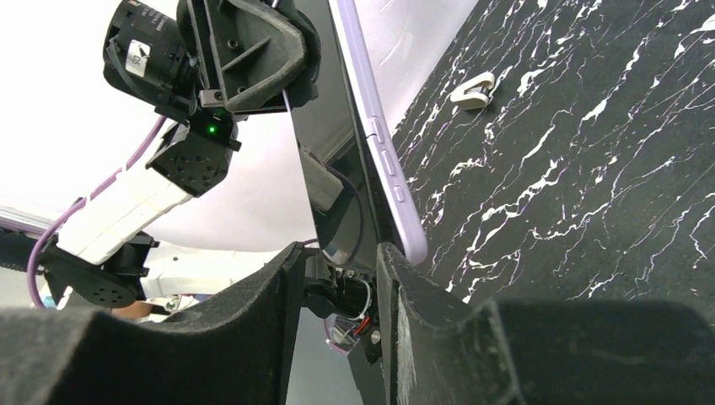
distance from camera to the surface at (x=366, y=33)?
[a] 241 mm
[b] 679 mm
[c] 405 mm
=> b
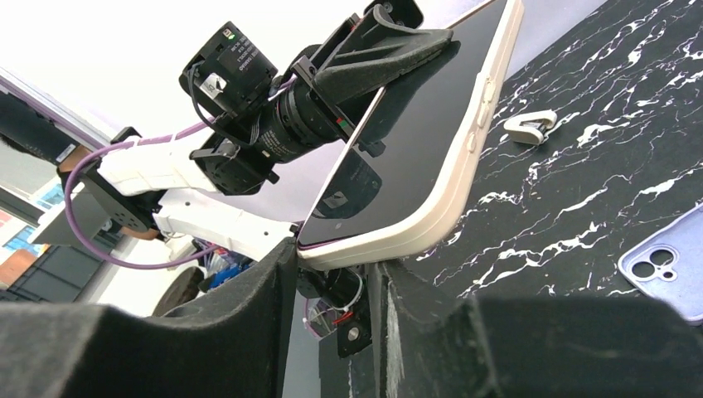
distance from camera to the surface at (x=316, y=361)?
[a] 325 mm
[b] 548 mm
=> b
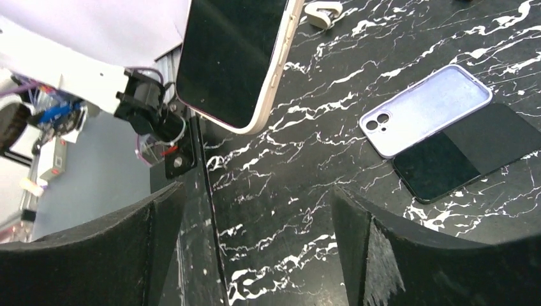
distance from camera to the surface at (x=416, y=102)?
[a] 376 mm
[b] 148 mm
[c] 236 mm
=> a
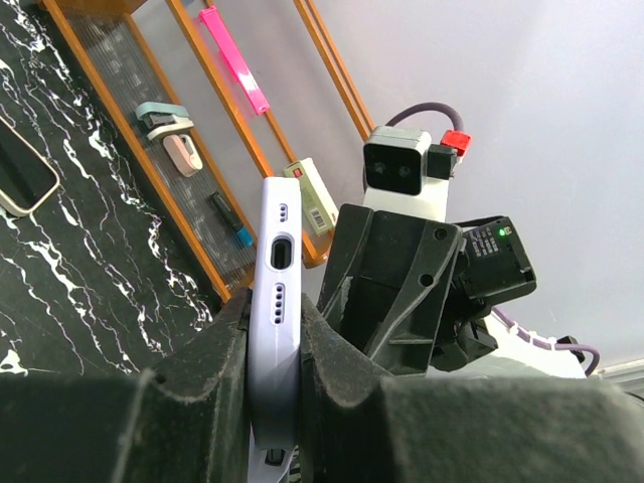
distance from camera to the surface at (x=573, y=347)?
[a] 250 mm
[b] 543 mm
=> b
